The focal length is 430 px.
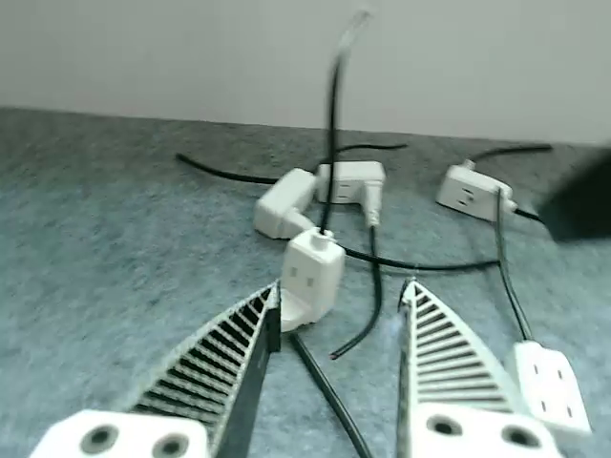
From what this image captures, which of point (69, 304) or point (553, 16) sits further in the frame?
point (553, 16)

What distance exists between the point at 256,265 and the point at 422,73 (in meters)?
0.255

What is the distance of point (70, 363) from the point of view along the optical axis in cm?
22.9

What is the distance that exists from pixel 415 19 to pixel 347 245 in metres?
0.215

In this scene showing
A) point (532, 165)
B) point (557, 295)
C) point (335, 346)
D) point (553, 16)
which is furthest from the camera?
point (532, 165)

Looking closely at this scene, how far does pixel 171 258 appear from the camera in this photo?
0.291 m

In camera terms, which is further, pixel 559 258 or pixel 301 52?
pixel 301 52

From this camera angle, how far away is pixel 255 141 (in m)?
0.412

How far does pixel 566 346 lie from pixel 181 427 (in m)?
0.268

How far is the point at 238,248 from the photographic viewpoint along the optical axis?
0.995ft

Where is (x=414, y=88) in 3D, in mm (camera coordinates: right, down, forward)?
(105, -138, 421)

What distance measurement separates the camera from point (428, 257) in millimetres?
316

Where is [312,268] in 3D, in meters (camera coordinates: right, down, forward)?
(0.003, 0.021, 0.237)

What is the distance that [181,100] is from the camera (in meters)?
0.417

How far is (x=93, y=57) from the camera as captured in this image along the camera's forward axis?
387 mm

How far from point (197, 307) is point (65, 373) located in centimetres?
7.5

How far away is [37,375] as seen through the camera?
0.729ft

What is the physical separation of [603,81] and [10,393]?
0.541m

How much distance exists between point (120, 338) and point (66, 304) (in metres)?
0.043

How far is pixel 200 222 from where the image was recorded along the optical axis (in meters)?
0.319

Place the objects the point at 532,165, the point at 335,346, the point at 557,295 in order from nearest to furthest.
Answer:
the point at 335,346, the point at 557,295, the point at 532,165

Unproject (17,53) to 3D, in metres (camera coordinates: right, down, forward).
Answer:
(-0.256, -0.156, 0.381)
